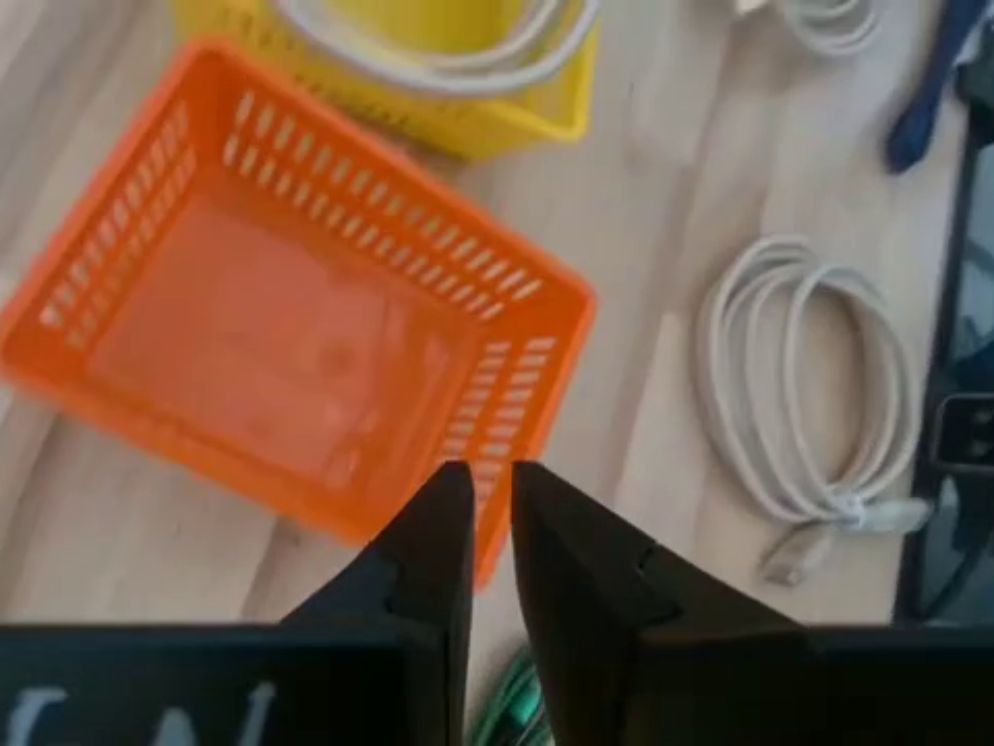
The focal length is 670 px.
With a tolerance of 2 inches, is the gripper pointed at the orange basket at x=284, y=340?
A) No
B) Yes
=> A
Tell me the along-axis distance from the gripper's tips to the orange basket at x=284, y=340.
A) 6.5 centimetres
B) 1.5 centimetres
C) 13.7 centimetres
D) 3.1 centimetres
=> C
